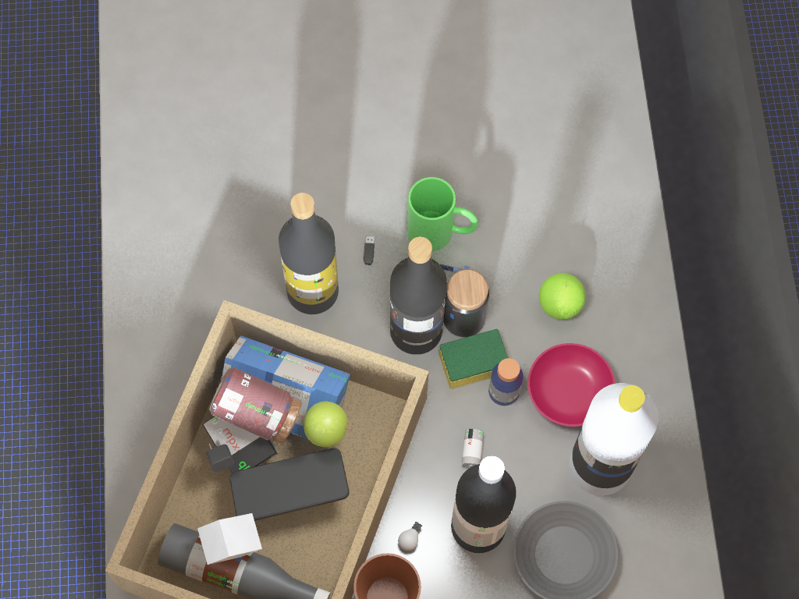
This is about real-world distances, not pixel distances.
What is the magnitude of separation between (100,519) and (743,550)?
1.165 m

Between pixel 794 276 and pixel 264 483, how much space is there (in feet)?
4.482

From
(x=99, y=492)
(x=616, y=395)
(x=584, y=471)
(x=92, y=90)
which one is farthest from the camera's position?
(x=92, y=90)

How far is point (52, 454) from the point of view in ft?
9.568

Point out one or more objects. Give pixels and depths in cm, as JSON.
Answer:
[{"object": "sponge", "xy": [471, 358], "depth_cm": 222.3}, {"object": "phone", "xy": [289, 484], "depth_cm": 211.4}]

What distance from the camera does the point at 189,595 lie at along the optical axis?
6.618 ft

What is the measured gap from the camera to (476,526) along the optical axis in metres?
2.023

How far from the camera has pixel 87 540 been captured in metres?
2.858

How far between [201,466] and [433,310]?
0.398 m

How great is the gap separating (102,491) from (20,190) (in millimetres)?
644

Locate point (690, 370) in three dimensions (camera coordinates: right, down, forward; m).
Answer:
(0.500, 0.123, 2.701)

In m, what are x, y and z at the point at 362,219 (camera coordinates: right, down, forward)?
(-0.055, -0.119, 2.344)

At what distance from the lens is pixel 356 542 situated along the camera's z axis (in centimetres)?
204.4

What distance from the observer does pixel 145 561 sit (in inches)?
84.66

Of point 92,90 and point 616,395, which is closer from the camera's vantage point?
point 616,395

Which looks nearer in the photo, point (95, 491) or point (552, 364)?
point (552, 364)

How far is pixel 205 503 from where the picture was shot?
218.1cm

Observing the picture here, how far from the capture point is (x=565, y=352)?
7.383 ft
